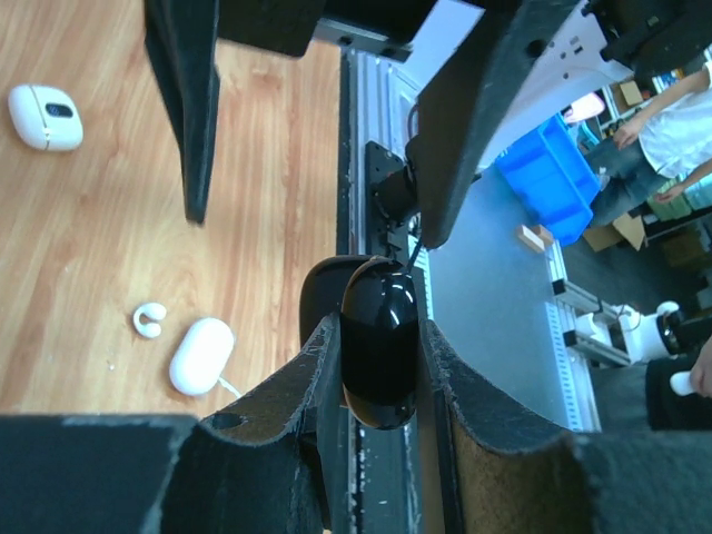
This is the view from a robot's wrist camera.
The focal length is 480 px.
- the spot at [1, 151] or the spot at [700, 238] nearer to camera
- The spot at [1, 151].
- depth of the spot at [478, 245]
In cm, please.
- Estimated at 80.7 centimeters.
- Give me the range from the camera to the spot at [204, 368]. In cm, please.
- 39.4 centimeters or so.
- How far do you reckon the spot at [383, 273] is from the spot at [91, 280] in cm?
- It's about 32.6 centimeters.
